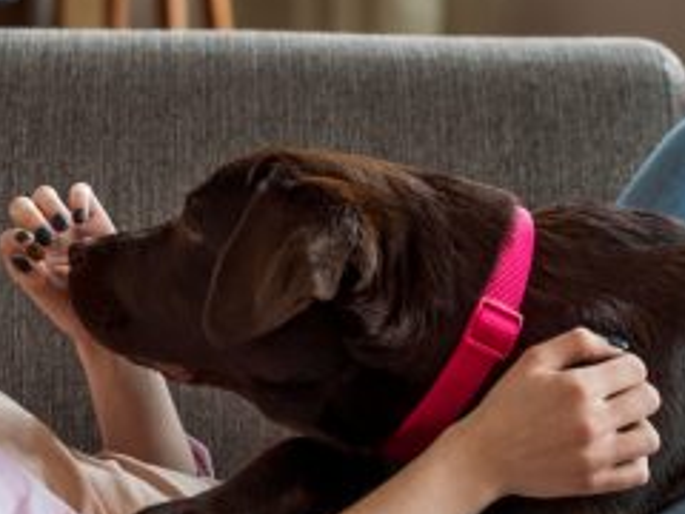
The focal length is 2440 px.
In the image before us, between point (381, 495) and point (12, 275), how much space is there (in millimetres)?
527

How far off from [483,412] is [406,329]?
0.09 metres

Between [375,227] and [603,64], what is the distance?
33.3 inches

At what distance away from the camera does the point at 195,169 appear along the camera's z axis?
2.48m

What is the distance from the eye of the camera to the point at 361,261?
1.83m

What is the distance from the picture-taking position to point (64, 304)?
84.1 inches

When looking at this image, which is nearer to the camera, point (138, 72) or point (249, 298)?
point (249, 298)

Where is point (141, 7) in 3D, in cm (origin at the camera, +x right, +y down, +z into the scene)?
(-53, -66, 644)

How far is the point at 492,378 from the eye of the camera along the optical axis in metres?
1.91

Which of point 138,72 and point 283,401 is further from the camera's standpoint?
point 138,72

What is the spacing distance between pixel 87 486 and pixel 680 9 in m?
3.29

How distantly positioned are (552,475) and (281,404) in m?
0.24

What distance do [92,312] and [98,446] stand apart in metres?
0.42

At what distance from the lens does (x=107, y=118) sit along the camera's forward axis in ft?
8.19

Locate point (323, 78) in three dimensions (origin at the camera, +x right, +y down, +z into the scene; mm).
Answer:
(-20, -186, 2564)

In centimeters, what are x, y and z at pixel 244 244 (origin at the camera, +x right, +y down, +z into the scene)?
(-7, -1, 184)

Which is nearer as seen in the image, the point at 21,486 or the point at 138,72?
the point at 21,486

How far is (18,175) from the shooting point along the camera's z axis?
246 cm

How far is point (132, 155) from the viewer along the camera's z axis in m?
2.48

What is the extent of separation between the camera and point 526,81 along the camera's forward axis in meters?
2.61

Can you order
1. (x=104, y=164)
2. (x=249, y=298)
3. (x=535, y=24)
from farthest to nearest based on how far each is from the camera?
(x=535, y=24) → (x=104, y=164) → (x=249, y=298)

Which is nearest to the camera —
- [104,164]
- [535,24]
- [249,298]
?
[249,298]

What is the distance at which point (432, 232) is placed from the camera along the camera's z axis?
1.89m
